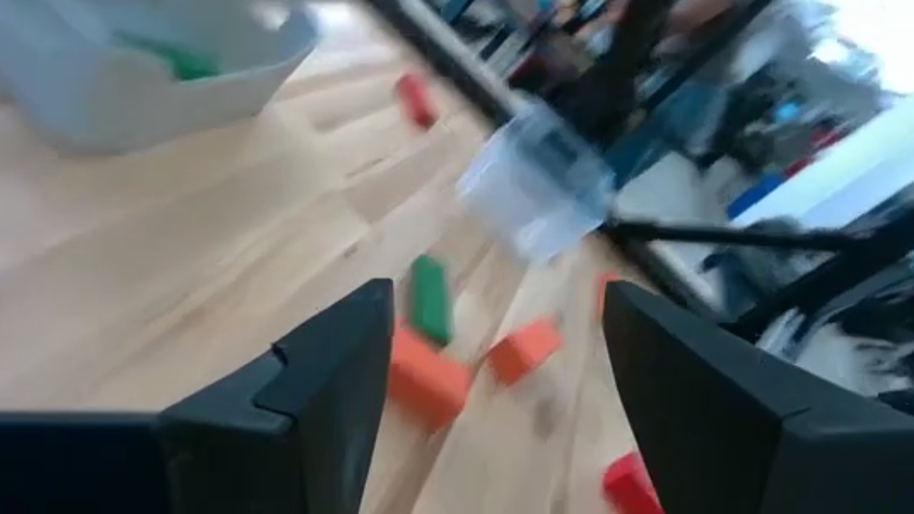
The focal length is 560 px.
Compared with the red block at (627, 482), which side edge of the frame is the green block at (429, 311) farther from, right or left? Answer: Right
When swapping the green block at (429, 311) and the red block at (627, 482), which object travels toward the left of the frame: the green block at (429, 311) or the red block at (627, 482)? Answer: The red block
